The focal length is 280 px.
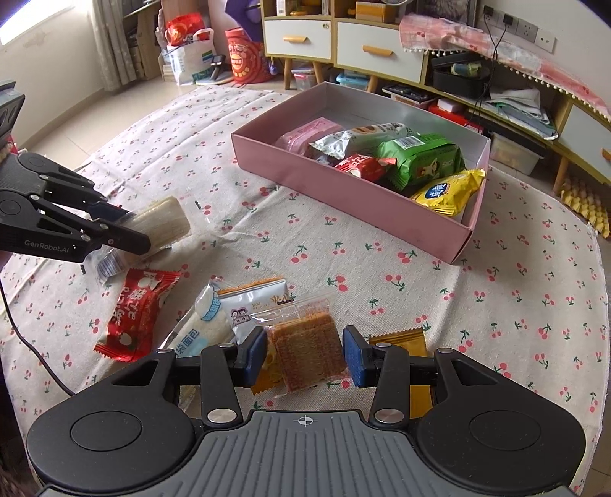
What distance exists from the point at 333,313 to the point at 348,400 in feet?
0.209

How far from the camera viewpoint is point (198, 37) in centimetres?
121.3

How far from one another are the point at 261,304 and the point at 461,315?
15.1 centimetres

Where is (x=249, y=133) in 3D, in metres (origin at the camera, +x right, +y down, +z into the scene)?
(-0.063, -0.143, 0.287)

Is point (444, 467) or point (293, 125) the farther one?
point (293, 125)

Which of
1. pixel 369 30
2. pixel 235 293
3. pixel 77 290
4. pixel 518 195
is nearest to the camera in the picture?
pixel 235 293

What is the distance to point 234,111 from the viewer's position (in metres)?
0.405

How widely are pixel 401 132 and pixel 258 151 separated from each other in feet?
0.550

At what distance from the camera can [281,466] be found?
42 millimetres

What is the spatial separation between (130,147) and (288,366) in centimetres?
43.8

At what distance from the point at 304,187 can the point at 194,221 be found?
0.111 m

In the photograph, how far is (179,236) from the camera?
0.742ft

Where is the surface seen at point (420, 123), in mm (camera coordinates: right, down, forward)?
(151, -186, 324)

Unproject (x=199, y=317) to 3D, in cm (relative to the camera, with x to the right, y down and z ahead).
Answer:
(-7.4, 3.7, 18.4)

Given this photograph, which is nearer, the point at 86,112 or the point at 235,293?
the point at 235,293

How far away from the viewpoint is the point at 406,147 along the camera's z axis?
0.249 meters

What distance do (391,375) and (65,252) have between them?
18.7 centimetres

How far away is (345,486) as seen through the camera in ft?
0.123

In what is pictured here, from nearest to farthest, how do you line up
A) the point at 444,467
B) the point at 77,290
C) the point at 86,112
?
the point at 444,467 → the point at 77,290 → the point at 86,112

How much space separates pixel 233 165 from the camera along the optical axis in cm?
30.7

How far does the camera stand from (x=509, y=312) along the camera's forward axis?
7.62 inches

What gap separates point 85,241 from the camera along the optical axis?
0.461 feet

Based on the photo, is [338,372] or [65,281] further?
[65,281]
